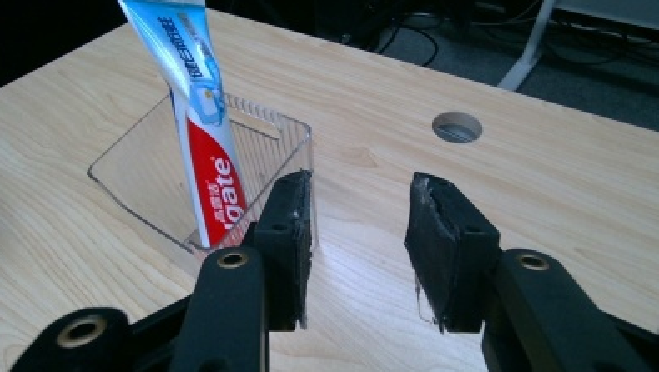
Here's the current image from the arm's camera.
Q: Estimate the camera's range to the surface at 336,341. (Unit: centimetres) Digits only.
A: 24.2
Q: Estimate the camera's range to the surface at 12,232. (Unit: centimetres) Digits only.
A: 32.5
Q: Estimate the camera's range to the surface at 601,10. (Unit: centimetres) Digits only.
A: 126.7
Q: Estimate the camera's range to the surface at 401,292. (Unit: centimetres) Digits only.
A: 26.0
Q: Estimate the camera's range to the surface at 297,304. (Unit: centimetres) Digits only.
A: 8.0
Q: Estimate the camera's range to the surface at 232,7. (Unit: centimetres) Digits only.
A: 134.2
